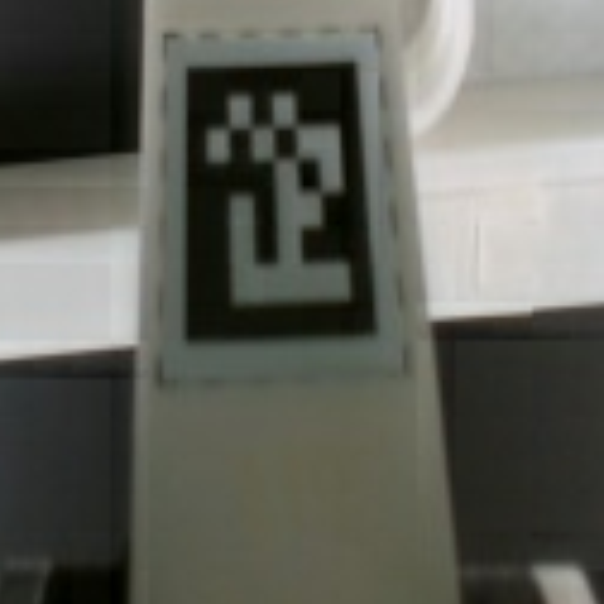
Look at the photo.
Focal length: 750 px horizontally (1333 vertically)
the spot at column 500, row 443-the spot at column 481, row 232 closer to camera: the spot at column 481, row 232
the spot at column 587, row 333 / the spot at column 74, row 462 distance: 0.169 metres
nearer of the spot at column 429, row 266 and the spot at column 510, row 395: the spot at column 429, row 266
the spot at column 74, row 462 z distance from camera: 0.250 metres
